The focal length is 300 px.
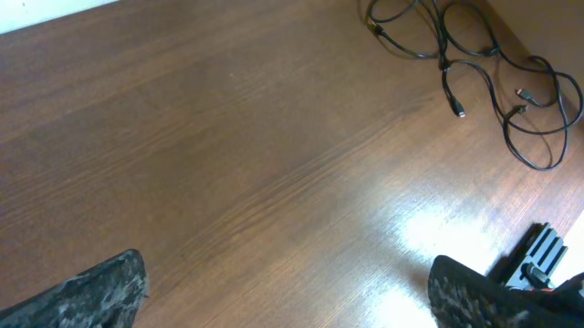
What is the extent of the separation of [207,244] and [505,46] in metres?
0.82

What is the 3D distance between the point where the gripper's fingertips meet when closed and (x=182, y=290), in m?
0.34

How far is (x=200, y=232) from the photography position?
0.41 metres

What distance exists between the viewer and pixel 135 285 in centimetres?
8.9

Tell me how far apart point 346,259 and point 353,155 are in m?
0.17

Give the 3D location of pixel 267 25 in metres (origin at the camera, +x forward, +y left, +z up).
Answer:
(0.538, 0.045, 0.255)

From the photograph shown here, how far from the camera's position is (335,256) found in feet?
1.47

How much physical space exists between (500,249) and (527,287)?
7.0 cm

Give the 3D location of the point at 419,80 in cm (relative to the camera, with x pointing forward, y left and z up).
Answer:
(60.5, -26.0, 17.2)

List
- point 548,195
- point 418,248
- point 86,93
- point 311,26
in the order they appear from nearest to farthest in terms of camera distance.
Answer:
point 86,93
point 418,248
point 311,26
point 548,195

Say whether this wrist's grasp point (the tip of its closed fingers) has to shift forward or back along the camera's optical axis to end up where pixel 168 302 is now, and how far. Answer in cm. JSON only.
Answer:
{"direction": "forward", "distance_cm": 27.5}

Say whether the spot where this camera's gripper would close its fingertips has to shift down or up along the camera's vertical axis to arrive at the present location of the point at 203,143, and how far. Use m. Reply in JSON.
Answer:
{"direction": "up", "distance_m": 0.065}

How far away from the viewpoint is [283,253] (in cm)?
42.8

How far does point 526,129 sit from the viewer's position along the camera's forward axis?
2.155 ft

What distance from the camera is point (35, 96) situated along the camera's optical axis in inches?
15.57

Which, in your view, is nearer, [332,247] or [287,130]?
[332,247]

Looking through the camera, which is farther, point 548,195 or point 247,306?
point 548,195

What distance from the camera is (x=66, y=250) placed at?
1.170 ft

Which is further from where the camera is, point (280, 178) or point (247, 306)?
point (280, 178)

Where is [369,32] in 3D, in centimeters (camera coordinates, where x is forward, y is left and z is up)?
(60.4, -15.6, 27.1)

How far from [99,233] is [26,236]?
77mm

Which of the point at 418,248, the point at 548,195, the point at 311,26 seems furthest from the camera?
the point at 548,195

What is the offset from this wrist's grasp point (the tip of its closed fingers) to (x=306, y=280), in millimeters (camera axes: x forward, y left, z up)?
(331, -20, -133)

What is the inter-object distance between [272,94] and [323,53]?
0.14 metres

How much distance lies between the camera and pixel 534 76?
0.72 m

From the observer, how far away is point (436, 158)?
1.835 ft

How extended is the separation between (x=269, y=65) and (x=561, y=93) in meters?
0.74
